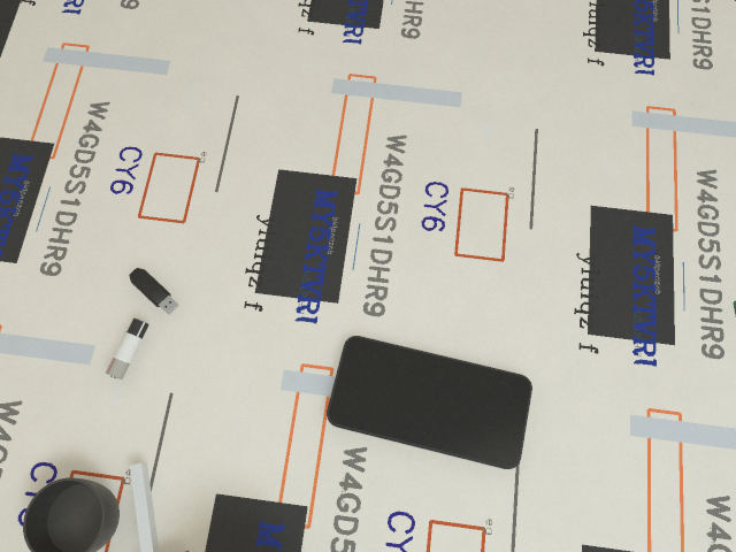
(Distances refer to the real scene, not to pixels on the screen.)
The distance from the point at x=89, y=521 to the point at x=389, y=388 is 25.2 cm.
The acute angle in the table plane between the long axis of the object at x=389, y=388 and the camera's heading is 75 degrees.
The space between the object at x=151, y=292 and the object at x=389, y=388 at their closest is 14.6 cm.
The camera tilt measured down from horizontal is 72 degrees.
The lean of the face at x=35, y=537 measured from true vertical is 2 degrees.
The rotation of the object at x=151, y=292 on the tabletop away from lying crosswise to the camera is 42 degrees.
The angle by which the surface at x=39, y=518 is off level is 86 degrees.
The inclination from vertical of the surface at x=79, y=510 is 90 degrees.
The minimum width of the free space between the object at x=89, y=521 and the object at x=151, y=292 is 14.2 cm.
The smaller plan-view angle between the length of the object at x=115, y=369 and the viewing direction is 22 degrees.
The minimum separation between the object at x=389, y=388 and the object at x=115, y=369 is 16.4 cm.
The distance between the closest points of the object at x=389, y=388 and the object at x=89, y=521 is 17.3 cm.
